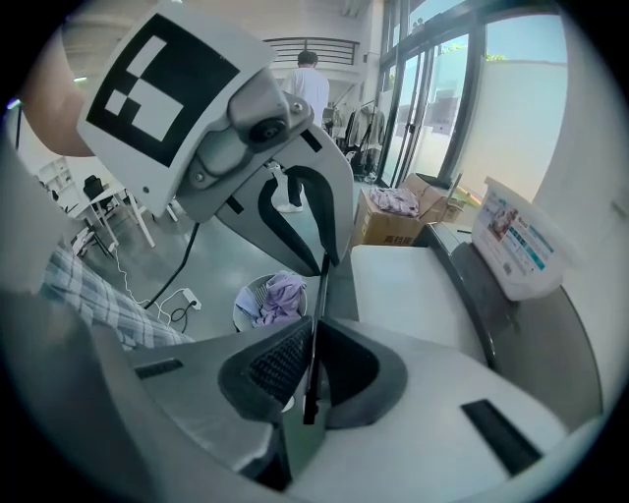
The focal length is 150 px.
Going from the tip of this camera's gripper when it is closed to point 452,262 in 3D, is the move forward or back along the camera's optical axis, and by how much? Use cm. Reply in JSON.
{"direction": "forward", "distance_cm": 3.2}

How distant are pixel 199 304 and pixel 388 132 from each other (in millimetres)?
3459

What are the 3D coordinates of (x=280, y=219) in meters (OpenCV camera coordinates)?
(-0.032, -0.023, 0.126)

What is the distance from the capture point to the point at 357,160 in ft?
8.503

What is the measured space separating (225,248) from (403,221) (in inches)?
60.79

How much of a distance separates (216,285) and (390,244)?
1.404 meters

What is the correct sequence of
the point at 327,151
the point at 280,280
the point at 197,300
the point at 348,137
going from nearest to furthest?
the point at 327,151 < the point at 280,280 < the point at 197,300 < the point at 348,137

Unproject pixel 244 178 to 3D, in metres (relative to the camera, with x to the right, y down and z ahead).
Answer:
(-0.056, -0.052, 0.100)

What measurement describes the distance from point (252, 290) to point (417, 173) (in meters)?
1.579

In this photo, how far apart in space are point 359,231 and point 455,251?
110.7 cm

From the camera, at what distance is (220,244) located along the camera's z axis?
132.6cm

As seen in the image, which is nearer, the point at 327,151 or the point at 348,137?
the point at 327,151

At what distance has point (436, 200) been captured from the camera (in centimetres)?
84.9

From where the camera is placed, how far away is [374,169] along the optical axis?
266.1 centimetres

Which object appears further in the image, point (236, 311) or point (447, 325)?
point (236, 311)

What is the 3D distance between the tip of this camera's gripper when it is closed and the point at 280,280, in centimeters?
67.7

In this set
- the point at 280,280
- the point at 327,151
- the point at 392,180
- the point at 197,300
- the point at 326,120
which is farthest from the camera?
the point at 326,120

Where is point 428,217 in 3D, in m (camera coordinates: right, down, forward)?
(0.801, -0.207, 0.915)

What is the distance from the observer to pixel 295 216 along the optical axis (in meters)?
1.725

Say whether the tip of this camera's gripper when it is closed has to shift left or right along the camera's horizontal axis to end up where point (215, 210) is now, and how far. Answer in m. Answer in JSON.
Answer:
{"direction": "left", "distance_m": 0.074}

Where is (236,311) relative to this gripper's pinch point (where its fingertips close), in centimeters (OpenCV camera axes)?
(-36.5, 24.7, 49.0)

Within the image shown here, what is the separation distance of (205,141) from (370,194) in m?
1.263

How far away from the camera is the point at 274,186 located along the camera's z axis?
0.114 meters

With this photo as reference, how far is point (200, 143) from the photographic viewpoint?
0.233ft

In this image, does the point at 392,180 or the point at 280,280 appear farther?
the point at 392,180

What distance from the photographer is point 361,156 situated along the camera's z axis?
2.500 m

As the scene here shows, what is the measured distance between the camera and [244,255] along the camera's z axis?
125.2 centimetres
